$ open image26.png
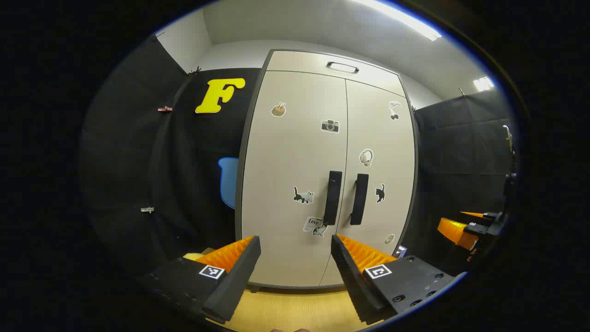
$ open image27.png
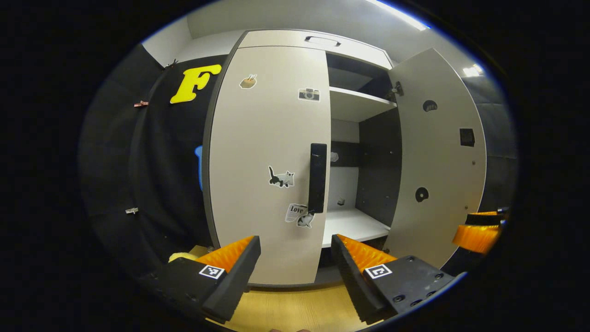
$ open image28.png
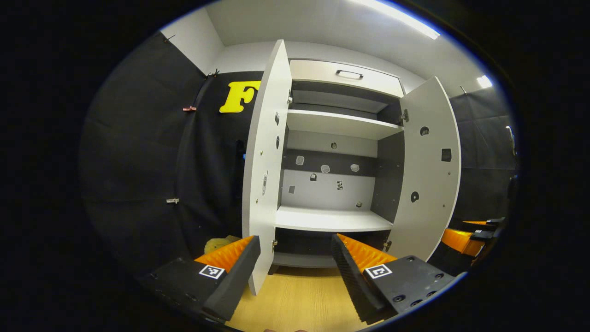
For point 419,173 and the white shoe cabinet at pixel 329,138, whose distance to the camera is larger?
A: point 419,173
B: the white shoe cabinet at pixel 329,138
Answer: B
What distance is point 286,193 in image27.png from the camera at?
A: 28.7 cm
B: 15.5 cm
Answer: A
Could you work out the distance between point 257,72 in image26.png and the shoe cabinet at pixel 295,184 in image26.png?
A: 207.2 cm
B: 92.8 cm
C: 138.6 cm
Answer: B
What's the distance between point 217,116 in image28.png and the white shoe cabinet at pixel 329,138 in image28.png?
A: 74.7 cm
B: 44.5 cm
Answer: A
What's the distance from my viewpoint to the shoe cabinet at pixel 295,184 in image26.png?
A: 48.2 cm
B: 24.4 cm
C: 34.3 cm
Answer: C
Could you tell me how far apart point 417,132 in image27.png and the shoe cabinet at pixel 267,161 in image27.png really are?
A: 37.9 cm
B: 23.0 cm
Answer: A
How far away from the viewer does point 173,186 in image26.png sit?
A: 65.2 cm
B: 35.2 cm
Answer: A
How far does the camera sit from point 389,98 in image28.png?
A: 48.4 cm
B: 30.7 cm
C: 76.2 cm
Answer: A
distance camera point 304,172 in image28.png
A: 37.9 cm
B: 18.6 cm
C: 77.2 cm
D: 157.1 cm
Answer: C
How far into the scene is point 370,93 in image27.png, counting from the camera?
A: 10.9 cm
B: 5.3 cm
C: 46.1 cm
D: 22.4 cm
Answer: C
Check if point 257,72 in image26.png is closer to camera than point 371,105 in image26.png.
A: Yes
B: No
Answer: B
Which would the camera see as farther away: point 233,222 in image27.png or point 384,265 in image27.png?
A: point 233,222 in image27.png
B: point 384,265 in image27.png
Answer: A
